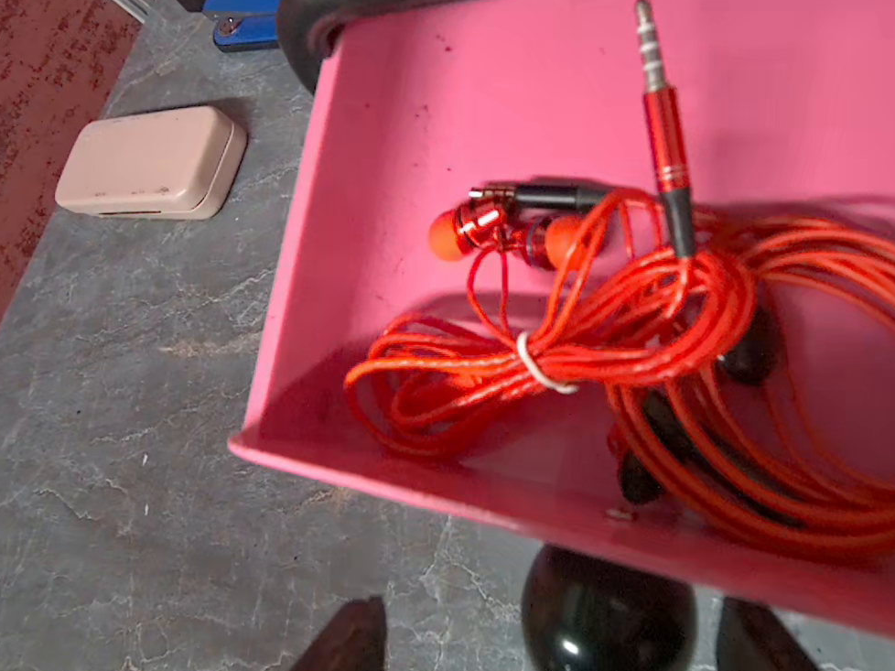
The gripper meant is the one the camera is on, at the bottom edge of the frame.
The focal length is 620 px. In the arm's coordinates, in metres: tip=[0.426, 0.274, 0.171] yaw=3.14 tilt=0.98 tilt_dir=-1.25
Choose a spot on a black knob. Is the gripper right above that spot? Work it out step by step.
Black knob: at (610, 622)
Spot straight below the gripper: (584, 631)
Offset right in the image ≈ 0.004 m
Offset up in the image ≈ 0.001 m
Image right, in the arm's axes = (cos(yaw), sin(yaw)) = (cos(3.14), sin(3.14)) = (-1.000, 0.002)
Image up, in the arm's axes = (-sin(yaw), cos(yaw)) = (-0.002, -1.000)
Move = offset right * image right + offset up * image up = 0.004 * (-1.000, 0.002) + 0.001 * (-0.002, -1.000) = (-0.004, -0.001) m
Goal = tip + move = (0.426, 0.274) + (-0.004, -0.001) = (0.422, 0.273) m
Length of the move = sqrt((-0.004)^2 + (-0.001)^2) = 0.004 m
Lined up (within 0.02 m)? 0.004 < 0.02, so yes
